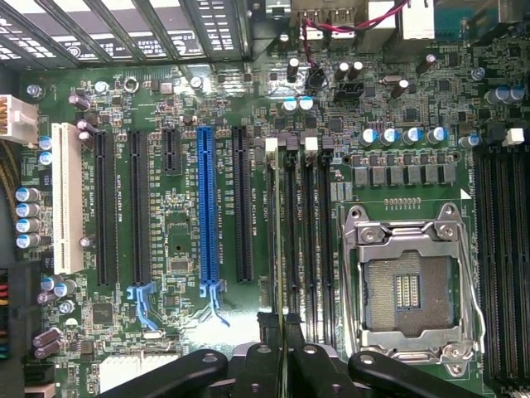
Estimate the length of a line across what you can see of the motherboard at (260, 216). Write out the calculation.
True size ≈ 27.3 cm
Endpoints: (18, 217), (476, 216)
Size in the image = √((476 - 18)² + (217 - 216)²) = 458 px
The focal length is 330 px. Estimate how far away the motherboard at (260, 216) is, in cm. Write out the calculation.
Distance = focal length · true size / size in the image = 330 · 27.3 / 458 = 19.7 cm
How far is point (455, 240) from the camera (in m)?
0.189
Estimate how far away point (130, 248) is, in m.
0.196
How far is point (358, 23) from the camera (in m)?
0.179
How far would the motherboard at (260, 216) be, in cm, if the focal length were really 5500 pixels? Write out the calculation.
Distance = focal length · true size / size in the image = 5500 · 27.3 / 458 = 327.8 cm
